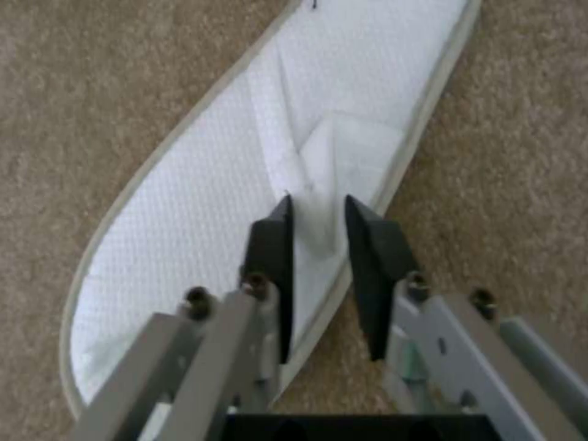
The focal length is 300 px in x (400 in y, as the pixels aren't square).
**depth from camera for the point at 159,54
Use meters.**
I'd estimate 0.183m.

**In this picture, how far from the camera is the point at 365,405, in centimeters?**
Roughly 12.7cm from the viewpoint.

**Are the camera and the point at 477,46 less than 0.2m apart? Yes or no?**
Yes.

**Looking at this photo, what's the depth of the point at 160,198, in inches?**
Roughly 6.3in from the viewpoint.

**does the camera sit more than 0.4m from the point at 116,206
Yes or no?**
No.

